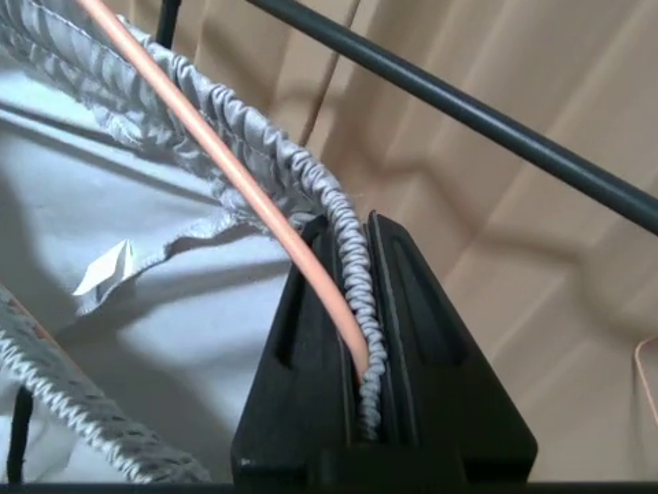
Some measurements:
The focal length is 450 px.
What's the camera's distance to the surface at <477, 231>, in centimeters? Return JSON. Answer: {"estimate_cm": 54}
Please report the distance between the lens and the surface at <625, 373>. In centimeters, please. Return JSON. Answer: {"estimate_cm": 52}
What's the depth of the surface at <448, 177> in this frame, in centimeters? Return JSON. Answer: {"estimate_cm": 52}
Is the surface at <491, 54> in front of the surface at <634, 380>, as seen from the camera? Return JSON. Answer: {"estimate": true}
